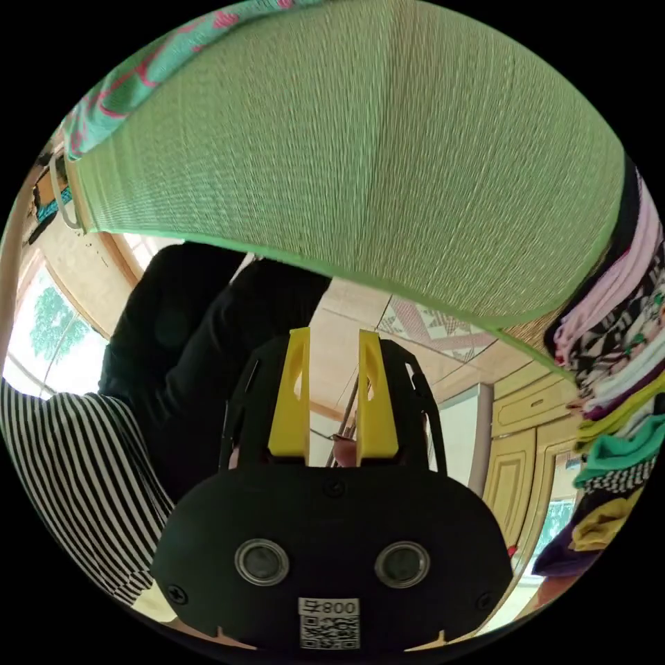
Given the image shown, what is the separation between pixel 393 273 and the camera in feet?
0.567

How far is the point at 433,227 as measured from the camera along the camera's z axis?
125 mm

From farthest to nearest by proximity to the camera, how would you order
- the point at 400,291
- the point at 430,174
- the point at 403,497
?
the point at 400,291, the point at 430,174, the point at 403,497

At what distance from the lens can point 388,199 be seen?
120mm

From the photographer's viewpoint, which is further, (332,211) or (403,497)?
(332,211)

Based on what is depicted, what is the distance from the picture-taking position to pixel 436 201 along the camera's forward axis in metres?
0.108

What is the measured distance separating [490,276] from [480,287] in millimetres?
15

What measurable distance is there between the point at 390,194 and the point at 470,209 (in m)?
0.061

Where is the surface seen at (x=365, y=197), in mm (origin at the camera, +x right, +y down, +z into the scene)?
(23, -108, 126)

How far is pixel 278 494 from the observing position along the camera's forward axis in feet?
0.137

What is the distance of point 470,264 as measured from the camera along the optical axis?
0.134m

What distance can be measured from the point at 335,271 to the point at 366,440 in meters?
0.174

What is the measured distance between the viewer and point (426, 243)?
138 millimetres

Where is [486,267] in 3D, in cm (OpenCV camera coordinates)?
(12.8, -6.0, 12.8)

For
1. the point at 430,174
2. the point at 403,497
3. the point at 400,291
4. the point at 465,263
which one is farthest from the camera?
the point at 400,291

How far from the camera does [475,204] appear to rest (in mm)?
96

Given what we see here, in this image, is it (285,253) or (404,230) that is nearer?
(404,230)

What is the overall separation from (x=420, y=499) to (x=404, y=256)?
6.60 inches

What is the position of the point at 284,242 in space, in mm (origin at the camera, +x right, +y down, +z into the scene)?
(-54, -100, 185)

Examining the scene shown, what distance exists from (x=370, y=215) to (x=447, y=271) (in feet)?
0.270

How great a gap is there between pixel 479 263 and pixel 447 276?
0.031 meters

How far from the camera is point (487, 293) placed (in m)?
0.146
